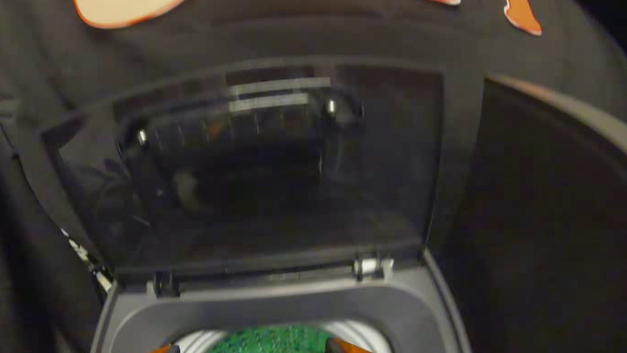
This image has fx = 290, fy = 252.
Q1. Out of the surface at 67,43 and the surface at 430,322, which is closer in?
A1. surface at 430,322

Q2. Range to the surface at 54,198 (millimetres)? Leave out the unit.
A2. 501

Q3. depth from camera for the surface at 24,142
I need it in millimetres. Leave out the unit.
A3. 419

Q4. Could you estimate how far the surface at 250,17 is from the camera (millimetres)? Leave out the unit.
A4. 455

Q5. what depth is the surface at 64,60 at
I need it in millimetres. Leave out the unit.
A5. 417

Q6. What distance separates the surface at 277,12 from the camera (millimetres)? Leave out the unit.
A6. 455

